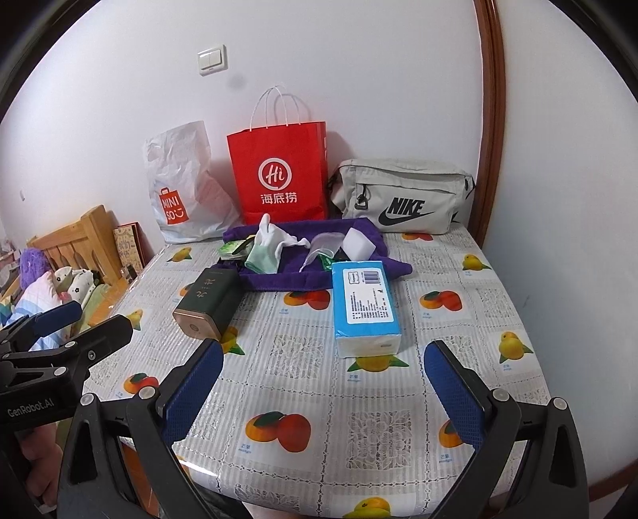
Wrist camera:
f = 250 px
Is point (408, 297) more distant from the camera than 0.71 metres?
Nope.
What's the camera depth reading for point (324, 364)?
0.334 metres.
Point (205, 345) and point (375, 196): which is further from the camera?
Point (375, 196).
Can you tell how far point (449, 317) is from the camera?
0.382 metres.
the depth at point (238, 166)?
0.556 metres.
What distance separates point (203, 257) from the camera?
0.572 metres.
